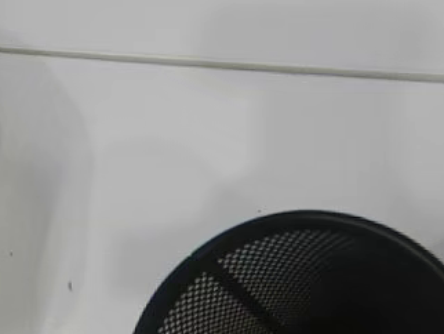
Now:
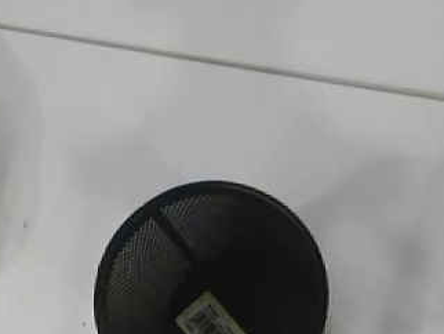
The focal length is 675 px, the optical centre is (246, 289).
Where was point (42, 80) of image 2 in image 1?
[92, 111]
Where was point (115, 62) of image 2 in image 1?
[177, 82]
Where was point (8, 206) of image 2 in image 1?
[50, 264]
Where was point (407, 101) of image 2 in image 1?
out of view
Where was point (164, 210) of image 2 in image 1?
[225, 261]
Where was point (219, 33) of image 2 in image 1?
[307, 35]
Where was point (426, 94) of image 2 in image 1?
out of view
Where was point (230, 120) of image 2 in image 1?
[324, 142]
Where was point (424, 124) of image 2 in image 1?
out of view
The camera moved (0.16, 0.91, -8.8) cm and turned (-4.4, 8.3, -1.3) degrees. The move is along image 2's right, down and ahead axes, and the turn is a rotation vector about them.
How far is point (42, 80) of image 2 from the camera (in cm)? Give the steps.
Match in image 1: (92, 111)
Lens distortion: small
With the camera's turn undone = (92, 111) rotated by (4.4, -8.3, 1.3) degrees = (-15, 40)
Disparity in x = -15 - 42 = -57 px
Pixels from centre = -15 - 246 = -261 px
Depth = (focal length * move right - pixels from centre * move ahead) / disparity = (675 * 0.16 - (-261) * (-8.8)) / (-57) = (108 - 2296.8) / (-57) = -2188.8 / (-57) = 38.4 cm
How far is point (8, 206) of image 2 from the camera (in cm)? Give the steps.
Match in image 1: (50, 264)
Lens distortion: small
With the camera's turn undone = (50, 264) rotated by (4.4, -8.3, 1.3) degrees = (-62, 203)
Disparity in x = -62 - 8 = -70 px
Pixels from centre = -62 - 246 = -308 px
Depth = (focal length * move right - pixels from centre * move ahead) / disparity = (675 * 0.16 - (-308) * (-8.8)) / (-70) = (108 - 2710.4) / (-70) = -2602.4 / (-70) = 37.2 cm
